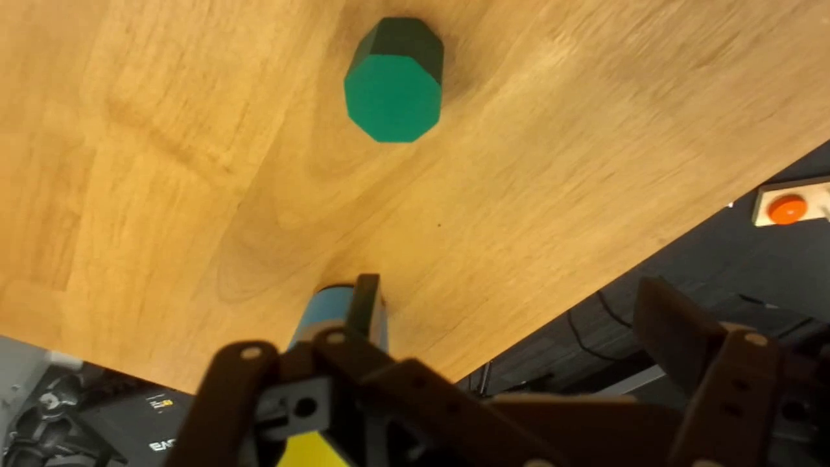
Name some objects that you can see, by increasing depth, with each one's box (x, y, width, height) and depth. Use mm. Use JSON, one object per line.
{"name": "green octagonal block", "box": [344, 18, 100, 125], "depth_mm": 177}
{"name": "orange button", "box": [767, 195, 40, 30], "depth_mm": 504}

